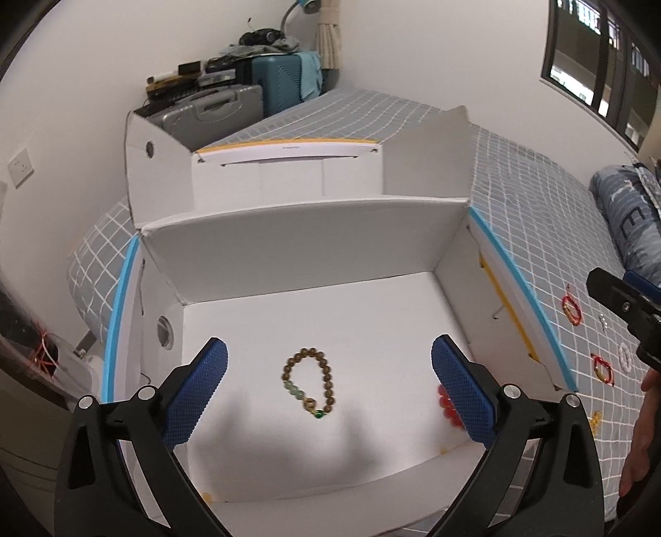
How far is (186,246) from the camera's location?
7.89 inches

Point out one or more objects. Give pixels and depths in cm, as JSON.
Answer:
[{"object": "white cardboard box", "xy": [314, 244], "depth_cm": 24.0}]

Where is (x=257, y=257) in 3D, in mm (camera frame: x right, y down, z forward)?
(-67, -13, 236)

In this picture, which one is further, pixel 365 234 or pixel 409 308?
pixel 409 308

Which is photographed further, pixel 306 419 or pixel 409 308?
pixel 409 308

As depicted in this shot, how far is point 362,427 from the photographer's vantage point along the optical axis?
0.660ft

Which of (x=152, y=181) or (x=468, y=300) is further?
(x=468, y=300)

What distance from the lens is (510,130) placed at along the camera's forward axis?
31.77 inches

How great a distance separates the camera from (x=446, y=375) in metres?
0.09

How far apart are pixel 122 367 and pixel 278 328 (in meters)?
0.16

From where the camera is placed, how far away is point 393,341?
260 mm

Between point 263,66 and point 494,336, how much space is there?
1051 millimetres

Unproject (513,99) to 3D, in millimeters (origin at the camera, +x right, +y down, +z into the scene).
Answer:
(824, -766, 698)

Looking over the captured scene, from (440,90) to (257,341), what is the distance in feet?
4.06

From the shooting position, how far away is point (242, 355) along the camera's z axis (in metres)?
0.24

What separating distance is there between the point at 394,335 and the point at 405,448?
0.12m

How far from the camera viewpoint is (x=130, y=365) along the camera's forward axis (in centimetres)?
12.6

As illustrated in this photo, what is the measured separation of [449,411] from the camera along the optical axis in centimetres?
20.9
